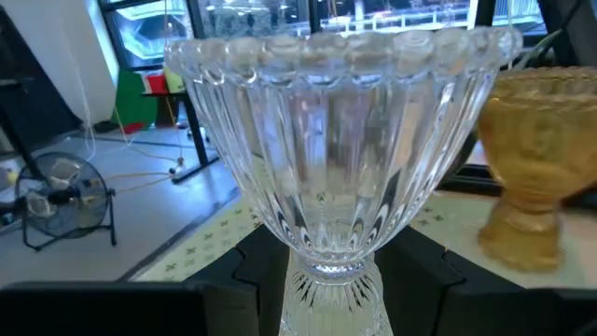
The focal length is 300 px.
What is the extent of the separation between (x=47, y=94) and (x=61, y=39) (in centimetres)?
73.6

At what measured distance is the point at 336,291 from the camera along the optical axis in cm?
9.7

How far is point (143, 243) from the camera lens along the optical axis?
70.73 inches

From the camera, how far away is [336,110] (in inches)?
2.14

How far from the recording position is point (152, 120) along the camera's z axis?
3.926m

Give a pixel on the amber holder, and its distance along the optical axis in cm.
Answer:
(541, 177), 13.0 cm

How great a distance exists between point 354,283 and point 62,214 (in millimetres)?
2337

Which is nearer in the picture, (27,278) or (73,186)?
(27,278)

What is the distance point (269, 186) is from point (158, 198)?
8.163 feet

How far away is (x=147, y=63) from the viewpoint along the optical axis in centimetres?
395.4

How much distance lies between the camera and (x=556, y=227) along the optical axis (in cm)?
14.9

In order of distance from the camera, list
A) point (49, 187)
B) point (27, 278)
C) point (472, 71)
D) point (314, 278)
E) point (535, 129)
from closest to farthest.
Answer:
point (472, 71)
point (314, 278)
point (535, 129)
point (27, 278)
point (49, 187)

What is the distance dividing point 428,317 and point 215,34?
12.879 feet

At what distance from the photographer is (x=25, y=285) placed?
0.035 meters

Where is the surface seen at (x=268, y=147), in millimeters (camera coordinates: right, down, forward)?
(-7, -5, 62)

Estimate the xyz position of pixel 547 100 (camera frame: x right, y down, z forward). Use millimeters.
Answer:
(96, -28, 117)

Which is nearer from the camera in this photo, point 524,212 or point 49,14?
point 524,212

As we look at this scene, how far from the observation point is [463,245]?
0.563ft

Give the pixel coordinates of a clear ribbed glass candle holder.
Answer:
(340,140)
